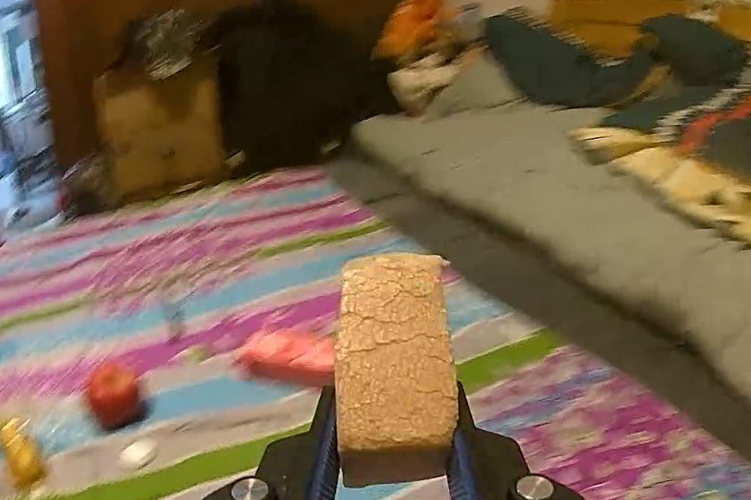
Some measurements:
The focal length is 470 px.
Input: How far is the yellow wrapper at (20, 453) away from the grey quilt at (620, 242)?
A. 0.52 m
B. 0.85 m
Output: B. 0.85 m
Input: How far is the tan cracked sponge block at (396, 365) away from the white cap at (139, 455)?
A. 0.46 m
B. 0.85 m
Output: A. 0.46 m
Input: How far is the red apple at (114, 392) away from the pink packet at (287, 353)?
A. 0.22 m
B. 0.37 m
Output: A. 0.22 m
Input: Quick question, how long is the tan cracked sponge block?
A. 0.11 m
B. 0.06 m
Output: B. 0.06 m
